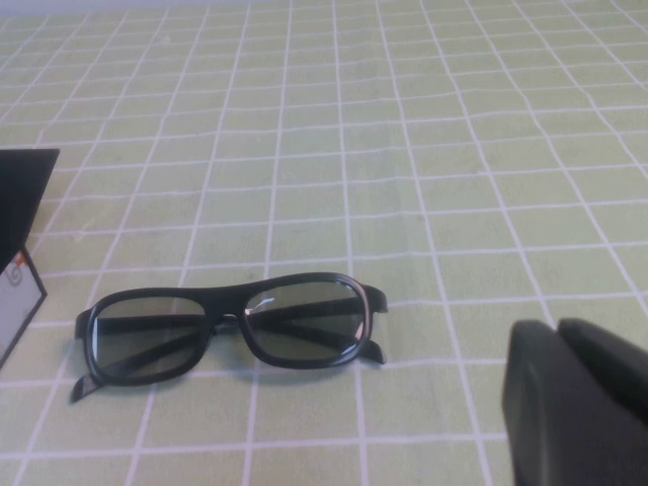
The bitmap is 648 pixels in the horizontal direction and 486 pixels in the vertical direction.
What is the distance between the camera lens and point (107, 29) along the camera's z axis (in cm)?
70.8

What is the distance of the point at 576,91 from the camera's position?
49.9cm

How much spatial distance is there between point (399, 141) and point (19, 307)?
280 millimetres

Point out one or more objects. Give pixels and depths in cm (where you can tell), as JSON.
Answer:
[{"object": "case", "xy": [18, 186], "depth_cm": 34.3}, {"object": "glasses", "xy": [235, 317]}]

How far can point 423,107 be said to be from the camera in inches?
19.69

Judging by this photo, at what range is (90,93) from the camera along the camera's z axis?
574 millimetres

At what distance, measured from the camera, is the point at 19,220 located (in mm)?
331

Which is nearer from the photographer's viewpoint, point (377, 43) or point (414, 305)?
point (414, 305)

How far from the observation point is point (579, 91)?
49.9cm

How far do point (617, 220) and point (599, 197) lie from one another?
0.96 inches

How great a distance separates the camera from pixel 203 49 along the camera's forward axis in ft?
2.089

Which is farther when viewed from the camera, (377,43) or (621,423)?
(377,43)

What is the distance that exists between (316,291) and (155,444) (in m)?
0.101

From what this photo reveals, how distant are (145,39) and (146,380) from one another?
487 mm

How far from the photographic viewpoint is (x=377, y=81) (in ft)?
1.792

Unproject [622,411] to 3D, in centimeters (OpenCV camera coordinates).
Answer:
(4.0, 2.1, 8.3)

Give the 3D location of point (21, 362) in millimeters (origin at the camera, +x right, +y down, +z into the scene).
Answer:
(-155, 55, 319)
